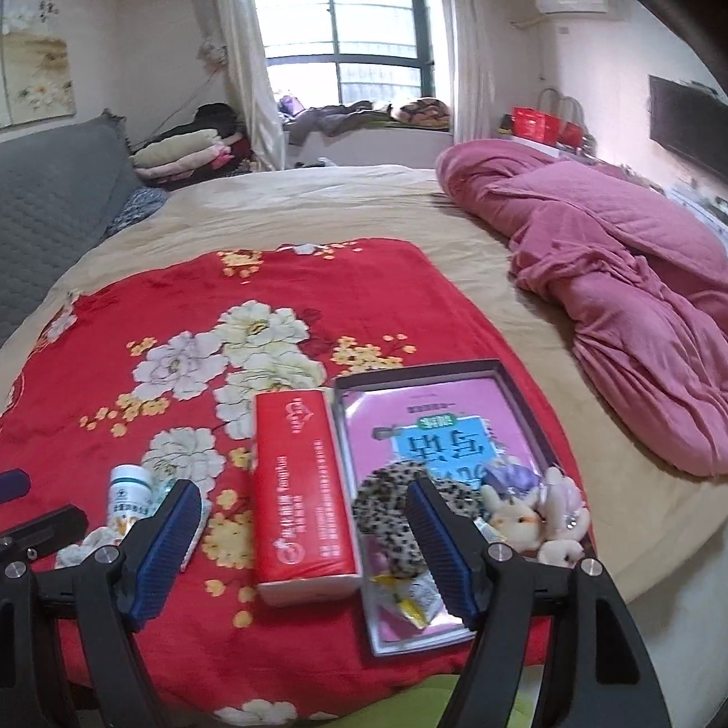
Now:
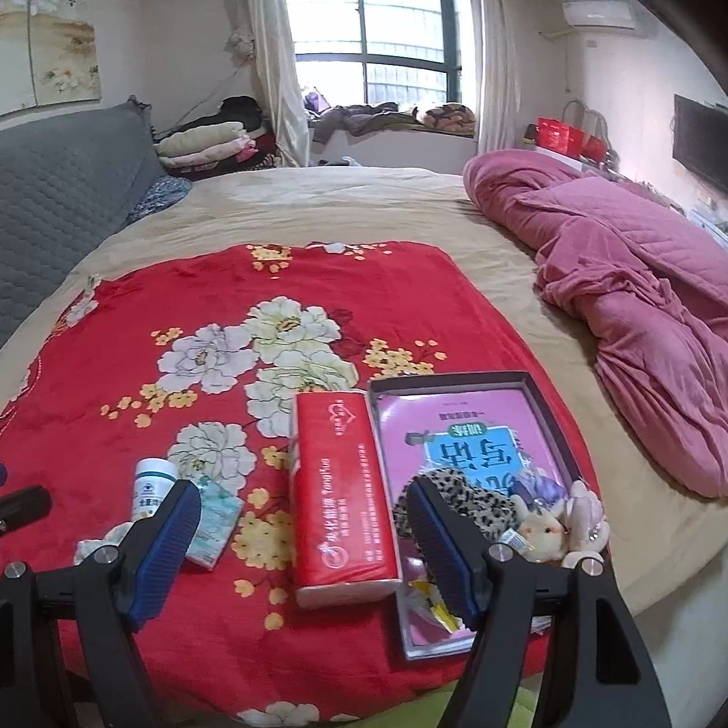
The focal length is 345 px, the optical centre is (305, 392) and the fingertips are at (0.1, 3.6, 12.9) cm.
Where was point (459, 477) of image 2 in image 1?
[419, 469]
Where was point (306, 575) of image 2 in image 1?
[263, 571]
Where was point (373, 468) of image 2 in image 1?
[330, 464]
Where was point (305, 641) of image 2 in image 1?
[275, 639]
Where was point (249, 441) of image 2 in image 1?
[218, 444]
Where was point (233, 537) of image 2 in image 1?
[203, 538]
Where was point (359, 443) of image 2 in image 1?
[316, 440]
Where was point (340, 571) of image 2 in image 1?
[297, 567]
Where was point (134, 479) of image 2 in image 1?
[110, 485]
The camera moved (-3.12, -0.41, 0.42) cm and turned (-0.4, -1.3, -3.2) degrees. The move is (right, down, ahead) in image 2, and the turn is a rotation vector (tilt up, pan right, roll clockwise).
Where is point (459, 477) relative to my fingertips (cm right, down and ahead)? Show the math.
Same point in image 1: (419, 469)
Lens distortion: too large to triangulate
Estimated depth ≈ 25.3 cm
Right of the camera ≈ 12.4 cm
Down from the camera ≈ 6.8 cm
From the fingertips = (right, down, depth) - fingertips = (12.4, 6.8, 25.3) - (0.1, 3.6, 12.9) = (12.3, 3.2, 12.4) cm
Between the fingers? no
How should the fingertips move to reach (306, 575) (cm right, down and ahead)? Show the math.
Same point in image 1: (263, 571)
Lens distortion: too large to triangulate
Estimated depth ≈ 20.8 cm
Right of the camera ≈ 0.1 cm
Down from the camera ≈ 12.2 cm
From the fingertips = (right, down, depth) - fingertips = (0.1, 12.2, 20.8) - (0.1, 3.6, 12.9) = (0.0, 8.6, 7.9) cm
Between the fingers? no
